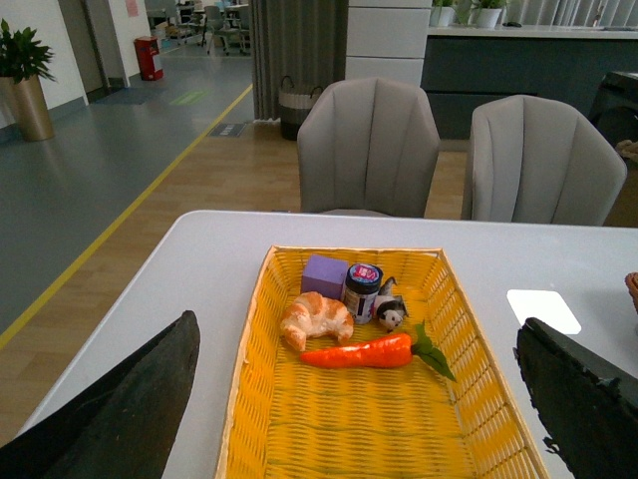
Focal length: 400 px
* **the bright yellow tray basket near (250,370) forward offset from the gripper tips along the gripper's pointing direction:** 23 centimetres.
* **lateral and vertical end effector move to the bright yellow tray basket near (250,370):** 8 centimetres to the left / 27 centimetres down.
